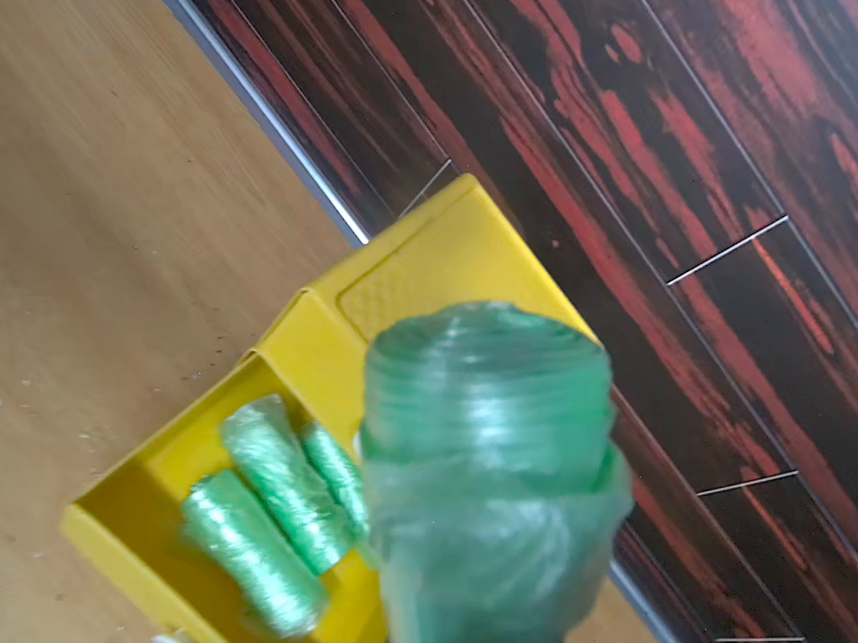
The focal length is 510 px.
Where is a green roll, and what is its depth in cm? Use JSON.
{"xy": [231, 528], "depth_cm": 30.3}
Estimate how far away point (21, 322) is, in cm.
37.2
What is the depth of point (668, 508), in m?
0.625
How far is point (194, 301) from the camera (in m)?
0.463
